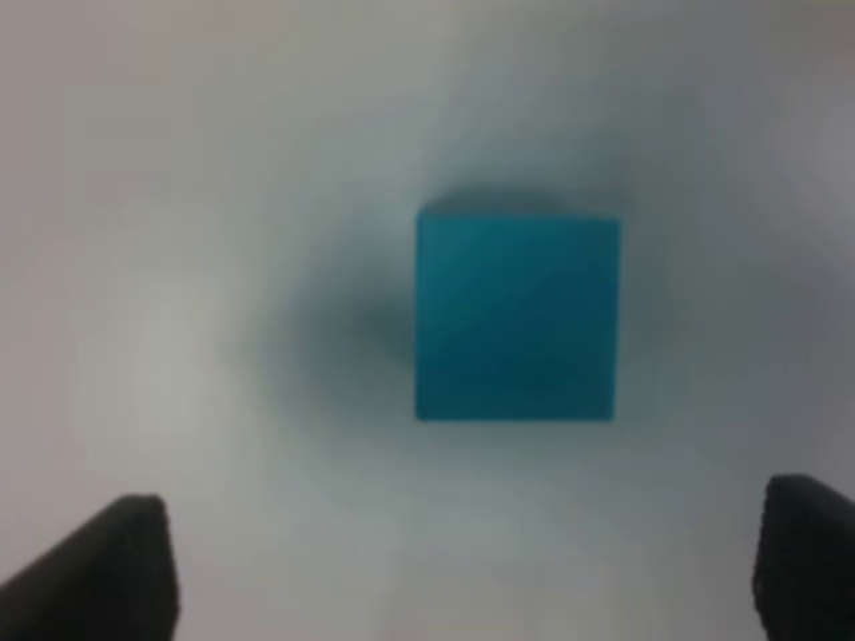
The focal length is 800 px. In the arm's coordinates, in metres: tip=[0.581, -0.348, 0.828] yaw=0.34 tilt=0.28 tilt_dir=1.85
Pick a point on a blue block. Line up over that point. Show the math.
Blue block: at (515, 290)
Going straight down, the gripper lands at: (437, 413)
Error right in the picture ~ 0.014 m
Error up in the picture ~ 0.033 m
Picture right, in the arm's axes = (cos(yaw), sin(yaw)) = (cos(0.34), sin(0.34)) = (0.943, 0.333)
Picture up, in the arm's axes = (-sin(yaw), cos(yaw)) = (-0.333, 0.943)
Move = error right * picture right + error up * picture up = 0.014 * (0.943, 0.333) + 0.033 * (-0.333, 0.943) = (0.002, 0.036) m
Goal = tip + move = (0.581, -0.348) + (0.002, 0.036) = (0.583, -0.312) m
Distance to move = sqrt(0.002**2 + 0.036**2) = 0.036 m
Lined up already (within 0.02 m)? 0.036 >= 0.02, so no
